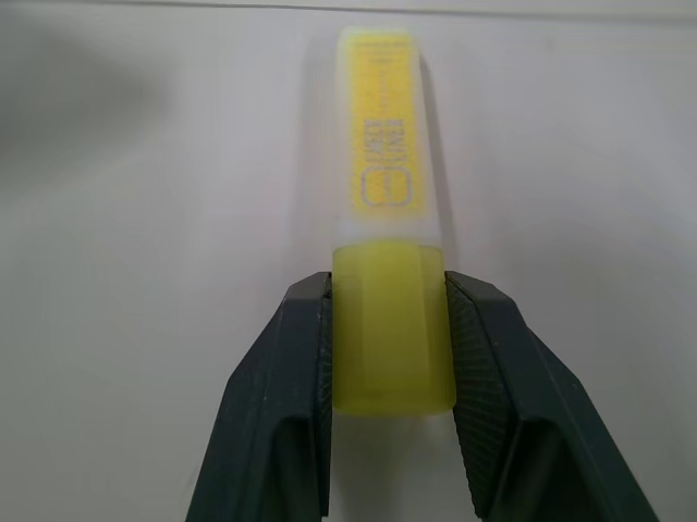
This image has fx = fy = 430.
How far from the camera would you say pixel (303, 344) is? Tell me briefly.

Somewhere near 6.7 cm.

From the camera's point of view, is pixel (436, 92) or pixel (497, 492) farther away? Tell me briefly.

My answer is pixel (436, 92).

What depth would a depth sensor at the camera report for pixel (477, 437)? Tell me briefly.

Roughly 7.0 cm.

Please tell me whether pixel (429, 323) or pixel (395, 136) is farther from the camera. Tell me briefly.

It would be pixel (395, 136).

